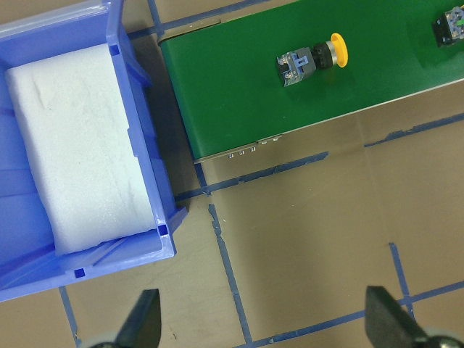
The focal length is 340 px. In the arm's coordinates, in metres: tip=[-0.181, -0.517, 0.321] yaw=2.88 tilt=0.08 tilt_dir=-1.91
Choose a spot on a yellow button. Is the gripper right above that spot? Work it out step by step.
Yellow button: at (313, 58)
Where the gripper would land: (241, 208)
Offset right in the image: about 0.087 m
Offset up in the image: about 0.192 m
Image right, in the arm's axes = (cos(yaw), sin(yaw)) = (cos(2.88), sin(2.88)) = (-0.966, 0.259)
Image up, in the arm's axes = (-sin(yaw), cos(yaw)) = (-0.259, -0.966)
Move = offset right * image right + offset up * image up = 0.087 * (-0.966, 0.259) + 0.192 * (-0.259, -0.966) = (-0.134, -0.163) m
New position = tip + move = (-0.181, -0.517) + (-0.134, -0.163) = (-0.315, -0.680) m
Length of the move = sqrt((-0.134)^2 + (-0.163)^2) = 0.211 m
Lined up (within 0.02 m)? 0.211 >= 0.02, so no
